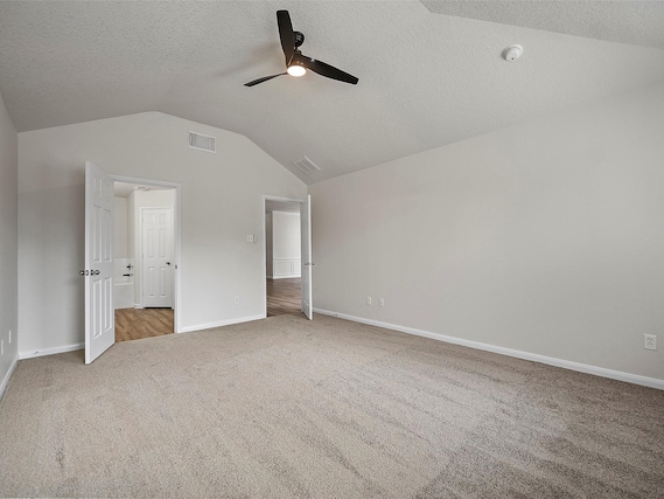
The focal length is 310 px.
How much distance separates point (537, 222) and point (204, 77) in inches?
146

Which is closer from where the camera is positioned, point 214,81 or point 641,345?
point 641,345

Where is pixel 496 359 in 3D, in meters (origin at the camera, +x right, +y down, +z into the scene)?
(1.70, 1.14, 3.32)

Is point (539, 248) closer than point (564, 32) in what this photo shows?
No

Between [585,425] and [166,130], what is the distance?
5288 millimetres

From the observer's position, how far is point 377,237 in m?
4.80

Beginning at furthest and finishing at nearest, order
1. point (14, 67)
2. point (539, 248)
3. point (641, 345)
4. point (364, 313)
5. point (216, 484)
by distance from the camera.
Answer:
1. point (364, 313)
2. point (539, 248)
3. point (641, 345)
4. point (14, 67)
5. point (216, 484)

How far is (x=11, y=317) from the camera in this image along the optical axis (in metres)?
2.96

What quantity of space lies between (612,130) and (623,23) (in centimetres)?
96

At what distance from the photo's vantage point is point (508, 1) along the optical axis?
83.3 inches

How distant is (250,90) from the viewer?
11.7 ft

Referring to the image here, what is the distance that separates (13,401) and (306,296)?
12.0 feet

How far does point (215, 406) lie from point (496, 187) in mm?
3478

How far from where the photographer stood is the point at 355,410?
226 cm

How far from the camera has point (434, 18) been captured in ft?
7.87

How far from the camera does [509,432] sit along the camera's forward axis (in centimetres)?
201

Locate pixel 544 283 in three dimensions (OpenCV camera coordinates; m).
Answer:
(2.11, 0.34, 3.20)

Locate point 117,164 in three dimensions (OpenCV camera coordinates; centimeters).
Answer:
(-272, -108, 389)

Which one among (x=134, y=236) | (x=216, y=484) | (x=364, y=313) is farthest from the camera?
(x=134, y=236)

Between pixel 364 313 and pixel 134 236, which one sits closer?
pixel 364 313

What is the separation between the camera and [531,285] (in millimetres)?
3285

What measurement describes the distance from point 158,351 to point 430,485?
3.19 m

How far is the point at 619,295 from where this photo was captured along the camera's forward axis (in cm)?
281
